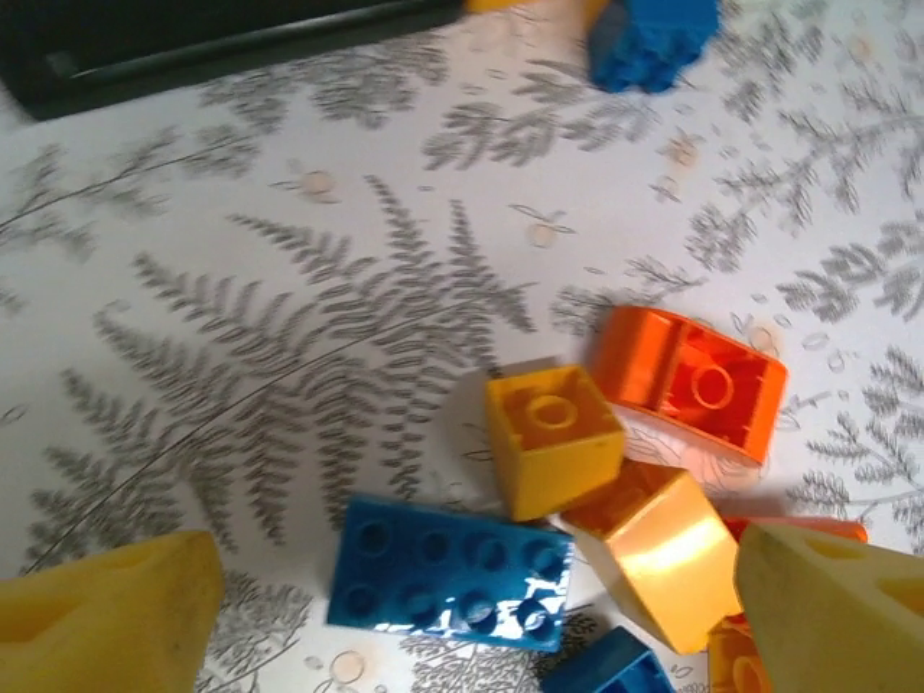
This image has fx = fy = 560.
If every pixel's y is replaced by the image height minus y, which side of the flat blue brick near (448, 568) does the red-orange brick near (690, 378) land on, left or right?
right

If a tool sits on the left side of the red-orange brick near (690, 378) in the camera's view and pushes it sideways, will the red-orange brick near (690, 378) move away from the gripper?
yes

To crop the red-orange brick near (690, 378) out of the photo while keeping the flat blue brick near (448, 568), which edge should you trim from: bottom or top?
top

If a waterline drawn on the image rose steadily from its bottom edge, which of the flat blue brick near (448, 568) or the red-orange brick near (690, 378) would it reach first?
the flat blue brick

